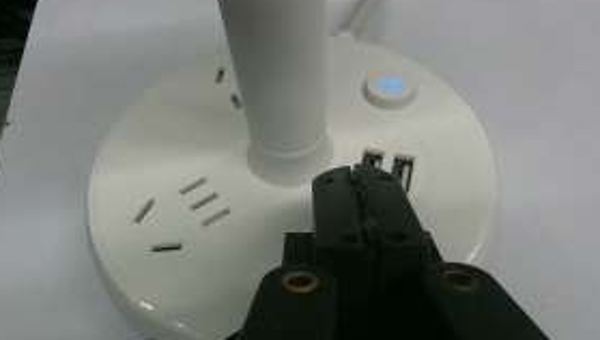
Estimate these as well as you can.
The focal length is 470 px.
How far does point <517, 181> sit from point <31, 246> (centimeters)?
roughly 16.7 centimeters
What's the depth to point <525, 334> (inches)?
roughly 2.3 inches
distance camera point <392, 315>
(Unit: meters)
roughly 0.078 meters
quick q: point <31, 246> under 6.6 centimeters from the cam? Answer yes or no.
no
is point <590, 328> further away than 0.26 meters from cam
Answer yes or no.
no
